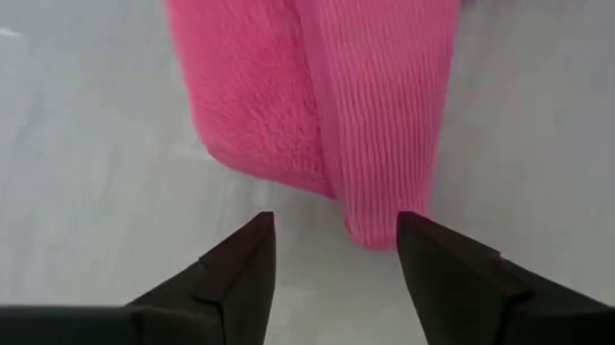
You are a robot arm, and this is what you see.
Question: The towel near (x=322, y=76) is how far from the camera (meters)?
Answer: Around 0.129 meters.

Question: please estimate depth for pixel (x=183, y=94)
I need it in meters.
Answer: Depth: 0.165 meters.

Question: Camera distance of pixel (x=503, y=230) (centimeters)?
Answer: Depth: 14.8 centimeters.

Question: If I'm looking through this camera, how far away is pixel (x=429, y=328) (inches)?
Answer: Close to 3.5 inches.

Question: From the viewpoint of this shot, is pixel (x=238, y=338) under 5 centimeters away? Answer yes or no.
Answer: no

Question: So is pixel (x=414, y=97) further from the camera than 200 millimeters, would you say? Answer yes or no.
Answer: no

